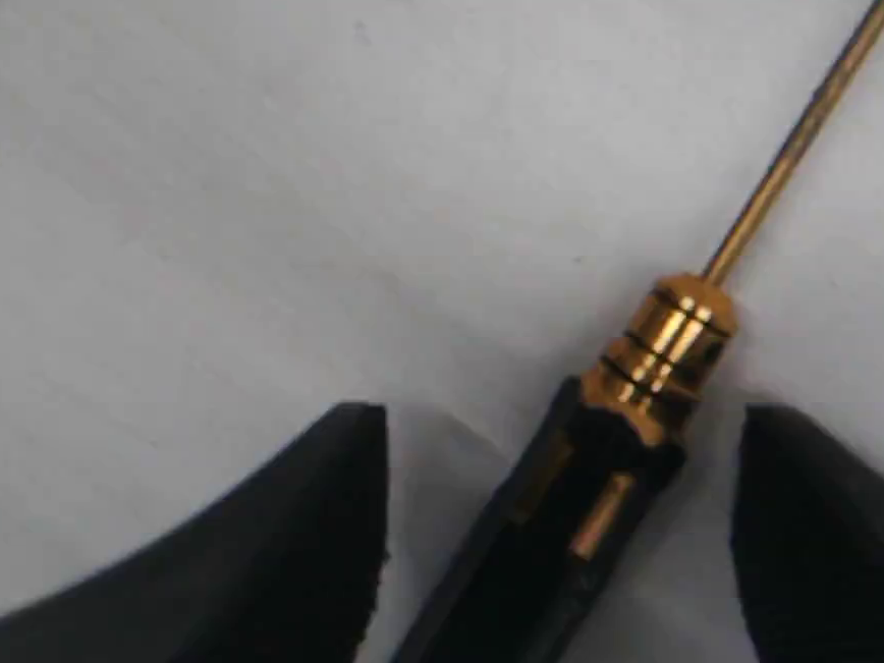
* **Own-frame vertical TCP shift toward the screwdriver @ (654,358):** up
* **end effector lateral offset to the screwdriver @ (654,358):** 11 millimeters to the right
